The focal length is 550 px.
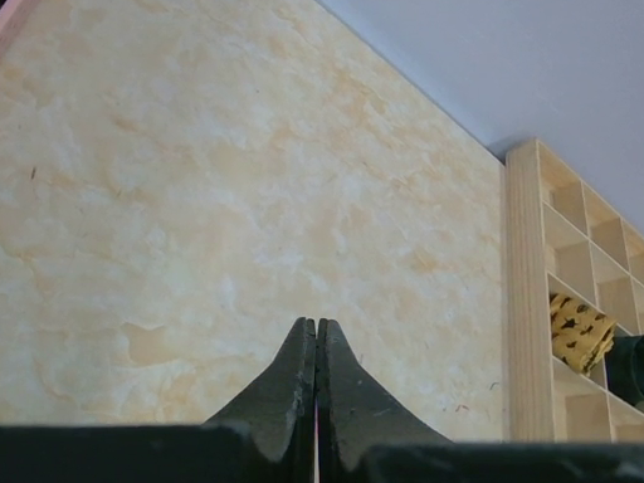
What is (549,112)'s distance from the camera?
0.739 metres

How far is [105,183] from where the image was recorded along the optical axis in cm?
38.2

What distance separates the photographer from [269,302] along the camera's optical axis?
0.432 metres

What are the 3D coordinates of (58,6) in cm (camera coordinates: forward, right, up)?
(41.4, -20.0, 17.8)

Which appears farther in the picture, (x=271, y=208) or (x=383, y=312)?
(x=383, y=312)

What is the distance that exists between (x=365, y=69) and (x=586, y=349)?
400mm

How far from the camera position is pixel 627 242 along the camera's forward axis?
2.716ft

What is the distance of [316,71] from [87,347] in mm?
379

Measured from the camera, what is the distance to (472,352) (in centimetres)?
56.8

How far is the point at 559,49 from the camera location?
26.18 inches

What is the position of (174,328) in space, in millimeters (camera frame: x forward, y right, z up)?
(372, -102, -60)

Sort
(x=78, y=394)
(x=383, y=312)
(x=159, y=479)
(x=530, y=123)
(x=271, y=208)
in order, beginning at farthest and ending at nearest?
(x=530, y=123) > (x=383, y=312) > (x=271, y=208) > (x=78, y=394) > (x=159, y=479)

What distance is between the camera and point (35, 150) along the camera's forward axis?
1.180 feet

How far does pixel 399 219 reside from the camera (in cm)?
57.7

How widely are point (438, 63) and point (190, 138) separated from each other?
399 mm

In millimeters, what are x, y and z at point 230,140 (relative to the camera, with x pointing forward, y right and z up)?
(471, -79, 87)

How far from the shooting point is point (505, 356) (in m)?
0.602

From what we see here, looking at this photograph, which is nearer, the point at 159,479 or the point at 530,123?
the point at 159,479

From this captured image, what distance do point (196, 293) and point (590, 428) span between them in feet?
1.571

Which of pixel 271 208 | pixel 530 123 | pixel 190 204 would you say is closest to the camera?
pixel 190 204

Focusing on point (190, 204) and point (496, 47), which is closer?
point (190, 204)

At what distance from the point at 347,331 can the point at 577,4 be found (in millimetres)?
460

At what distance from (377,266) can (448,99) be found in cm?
32.1
